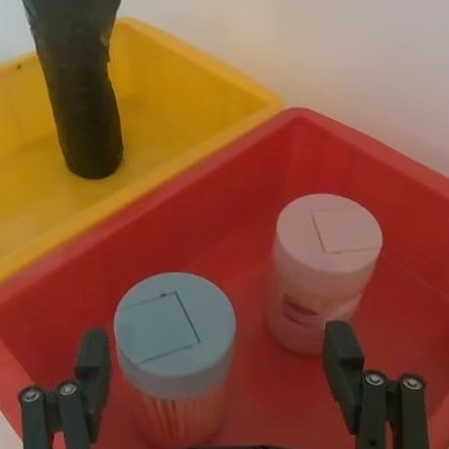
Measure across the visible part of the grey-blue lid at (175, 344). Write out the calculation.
Physical size ≈ 5.0 cm
Opposite edges: (175, 272), (175, 398)
Size in pixels = 398 − 272 = 126 px
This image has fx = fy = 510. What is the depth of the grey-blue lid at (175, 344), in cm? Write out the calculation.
Depth = focal length × physical size / size in pixels = 510 × 5.0 / 126 = 20.2 cm
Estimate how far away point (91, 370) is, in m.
0.153
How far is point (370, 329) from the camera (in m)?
0.300
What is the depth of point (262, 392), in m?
0.277
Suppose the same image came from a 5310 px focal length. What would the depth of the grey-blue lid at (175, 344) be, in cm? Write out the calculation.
Depth = focal length × physical size / size in pixels = 5310 × 5.0 / 126 = 210.7 cm
